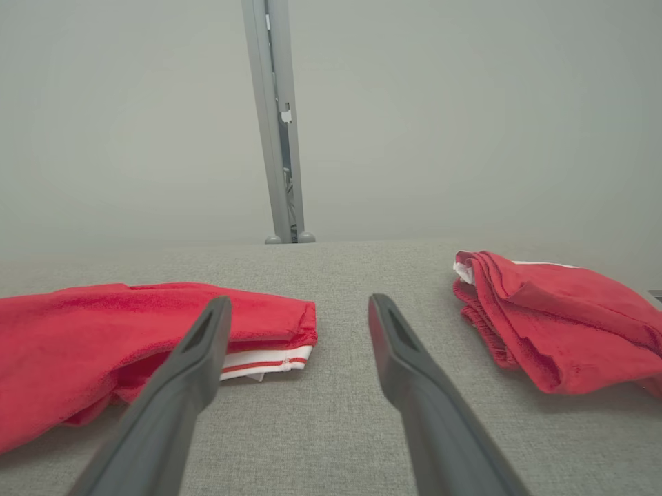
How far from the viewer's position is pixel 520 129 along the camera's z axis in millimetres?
666

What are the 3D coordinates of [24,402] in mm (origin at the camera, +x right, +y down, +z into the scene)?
(-183, 92, 176)

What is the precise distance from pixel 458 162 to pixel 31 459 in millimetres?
733

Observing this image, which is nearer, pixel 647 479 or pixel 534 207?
pixel 647 479

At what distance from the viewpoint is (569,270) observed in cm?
31.9

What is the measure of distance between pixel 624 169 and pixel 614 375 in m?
0.67

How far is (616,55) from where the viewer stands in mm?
611

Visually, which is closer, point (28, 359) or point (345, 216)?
point (28, 359)

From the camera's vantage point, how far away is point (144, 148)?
66.2cm

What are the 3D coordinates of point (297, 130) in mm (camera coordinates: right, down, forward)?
(-66, -224, 665)

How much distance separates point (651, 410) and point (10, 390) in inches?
16.05

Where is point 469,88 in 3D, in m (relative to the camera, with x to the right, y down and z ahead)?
(0.238, -0.275, 0.634)

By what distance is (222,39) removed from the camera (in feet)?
1.92

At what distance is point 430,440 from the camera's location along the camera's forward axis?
2.51 inches

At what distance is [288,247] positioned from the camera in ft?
1.46

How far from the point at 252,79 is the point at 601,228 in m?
0.76

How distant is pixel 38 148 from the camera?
0.66 metres

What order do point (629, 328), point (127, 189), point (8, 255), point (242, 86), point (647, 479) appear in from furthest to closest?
point (8, 255) → point (127, 189) → point (242, 86) → point (629, 328) → point (647, 479)

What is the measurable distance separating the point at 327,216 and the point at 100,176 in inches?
19.41

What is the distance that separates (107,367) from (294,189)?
0.57m

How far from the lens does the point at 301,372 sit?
0.808 feet

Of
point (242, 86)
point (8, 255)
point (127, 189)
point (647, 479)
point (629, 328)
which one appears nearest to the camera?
point (647, 479)
